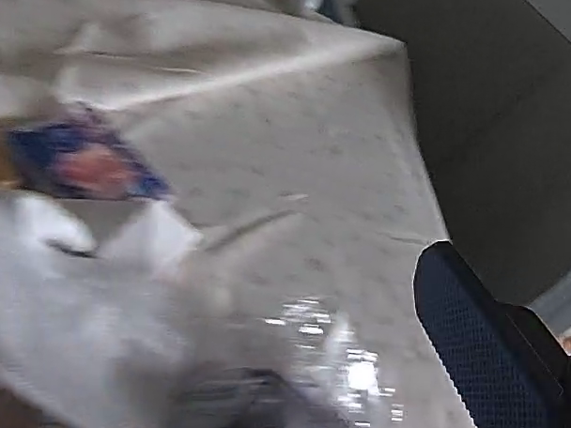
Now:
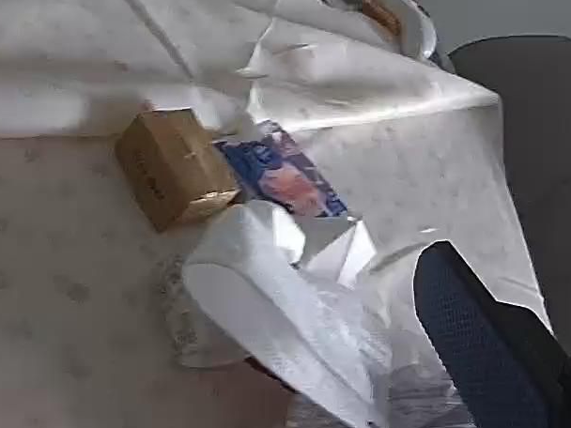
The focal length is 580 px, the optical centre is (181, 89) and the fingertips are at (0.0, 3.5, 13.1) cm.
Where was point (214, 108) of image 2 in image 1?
[13, 94]
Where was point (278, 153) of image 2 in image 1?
[84, 134]
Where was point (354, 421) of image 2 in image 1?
out of view
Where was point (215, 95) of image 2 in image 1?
[17, 80]
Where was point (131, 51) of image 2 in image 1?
out of view
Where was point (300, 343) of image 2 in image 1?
[6, 348]
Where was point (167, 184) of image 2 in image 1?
out of view
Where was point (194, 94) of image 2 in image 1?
out of view
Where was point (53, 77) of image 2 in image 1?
out of view
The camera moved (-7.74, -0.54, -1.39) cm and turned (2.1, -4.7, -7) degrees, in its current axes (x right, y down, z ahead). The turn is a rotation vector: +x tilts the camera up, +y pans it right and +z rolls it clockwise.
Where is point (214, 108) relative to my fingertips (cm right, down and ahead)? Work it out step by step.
Same point in image 1: (13, 94)
Lens distortion: small
Without the rotation = (13, 94) rotated by (-2.1, 4.7, 7) degrees = (63, 98)
Shift in x = 63 - 214 = -151 px
Pixels from centre = 63 - 181 = -118 px
Depth = (focal length * move right - pixels from centre * move ahead) / shift = (580 * (-7.74) - (-118) * (-1.39)) / (-151) = (-4489.2 - 164.02) / (-151) = -4653.22 / (-151) = 30.8 cm
Right of the camera = (x - centre x) * depth / focal length = (214 - 181) * 30.8 / 580 = 1.8 cm
Down from the camera = (y - centre y) * depth / focal length = (108 - 89) * 30.8 / 580 = 1.0 cm
Offset = (right, down, depth) - fingertips = (1.8, 1.0, 30.8) - (0.0, 3.5, 13.1) = (1.8, -2.5, 17.7) cm
Between the fingers? no
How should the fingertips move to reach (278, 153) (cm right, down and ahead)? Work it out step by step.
Same point in image 1: (84, 134)
Lens distortion: small
Without the rotation = (84, 134) rotated by (-2.1, 4.7, 7) degrees = (126, 146)
Shift in x = 126 - 278 = -152 px
Pixels from centre = 126 - 181 = -55 px
Depth = (focal length * move right - pixels from centre * move ahead) / shift = (580 * (-7.74) - (-55) * (-1.39)) / (-152) = (-4489.2 - 76.45) / (-152) = -4565.65 / (-152) = 30.0 cm
Right of the camera = (x - centre x) * depth / focal length = (278 - 181) * 30.0 / 580 = 5.0 cm
Down from the camera = (y - centre y) * depth / focal length = (153 - 89) * 30.0 / 580 = 3.3 cm
Offset = (right, down, depth) - fingertips = (5.0, 3.3, 30.0) - (0.0, 3.5, 13.1) = (5.0, -0.2, 16.9) cm
Between the fingers? no
